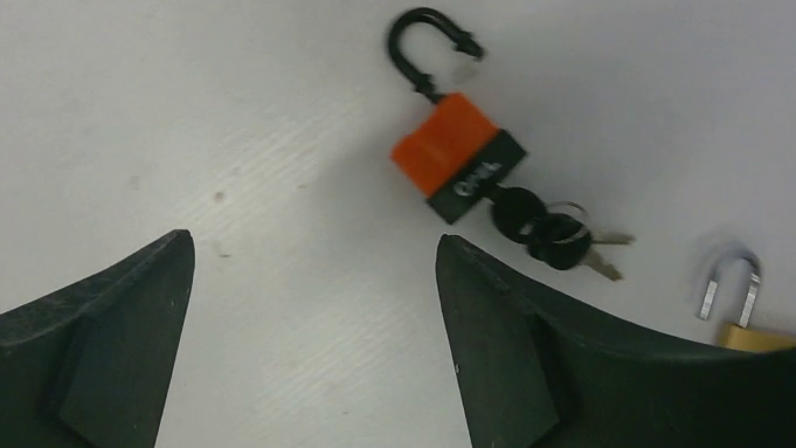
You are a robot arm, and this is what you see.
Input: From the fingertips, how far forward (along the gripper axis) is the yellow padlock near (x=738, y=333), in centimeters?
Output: 1.0 centimeters
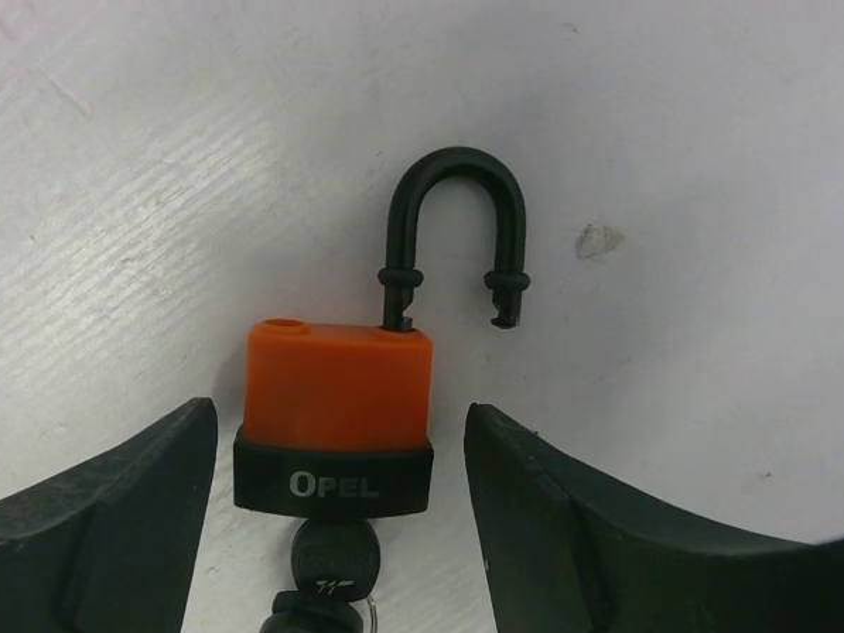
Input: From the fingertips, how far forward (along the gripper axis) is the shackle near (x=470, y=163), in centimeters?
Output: 3.4 centimeters
